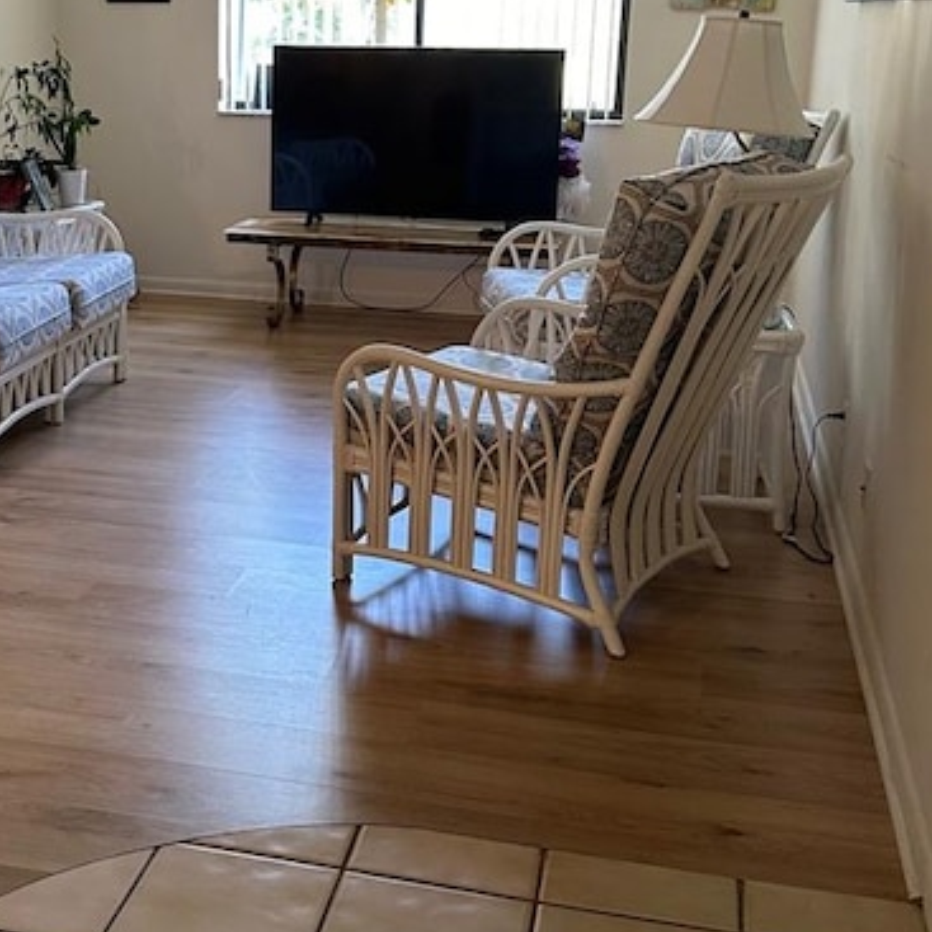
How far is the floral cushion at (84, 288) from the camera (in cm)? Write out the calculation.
Edge pixels: (25, 274), (133, 264)
Actual size ≈ 36.8 cm
Size in pixels = √((133 − 25)² + (274 − 264)²) = 108 px
Focal length ≈ 1450 px
Distance = focal length × actual size / size in pixels = 1450 × 36.8 / 108 = 494.1 cm
